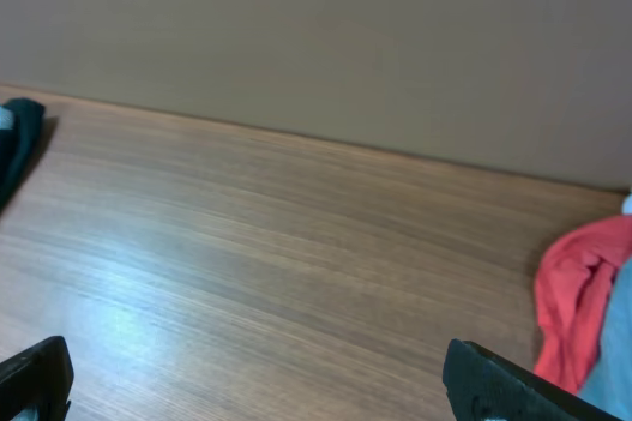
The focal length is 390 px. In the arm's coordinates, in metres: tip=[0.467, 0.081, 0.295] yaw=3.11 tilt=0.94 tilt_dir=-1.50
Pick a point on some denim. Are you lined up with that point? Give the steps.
Denim: at (618, 390)
Going straight down, the gripper lands at: (312, 410)
Gap right in the picture ~ 0.237 m
Gap up in the picture ~ 0.011 m
Picture right, in the arm's axes = (cos(yaw), sin(yaw)) = (cos(3.11), sin(3.11)) = (-1.000, 0.032)
Picture up, in the arm's axes = (-sin(yaw), cos(yaw)) = (-0.032, -1.000)
Move = gap right * picture right + gap up * picture up = 0.237 * (-1.000, 0.032) + 0.011 * (-0.032, -1.000) = (-0.237, -0.003) m
Target = tip + move = (0.467, 0.081) + (-0.237, -0.003) = (0.230, 0.078) m
Distance to move = sqrt((-0.237)**2 + (-0.003)**2) = 0.237 m
Lined up (within 0.02 m)? 0.237 >= 0.02, so no
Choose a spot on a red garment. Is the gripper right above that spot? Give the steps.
Red garment: at (585, 257)
Going straight down, the gripper lands at: (312, 410)
Gap right in the picture ~ 0.264 m
Gap up in the picture ~ 0.126 m
Picture right, in the arm's axes = (cos(yaw), sin(yaw)) = (cos(3.11), sin(3.11)) = (-1.000, 0.032)
Picture up, in the arm's axes = (-sin(yaw), cos(yaw)) = (-0.032, -1.000)
Move = gap right * picture right + gap up * picture up = 0.264 * (-1.000, 0.032) + 0.126 * (-0.032, -1.000) = (-0.268, -0.118) m
Target = tip + move = (0.467, 0.081) + (-0.268, -0.118) = (0.199, -0.037) m
Distance to move = sqrt((-0.268)**2 + (-0.118)**2) = 0.293 m
Lined up (within 0.02 m)? 0.293 >= 0.02, so no
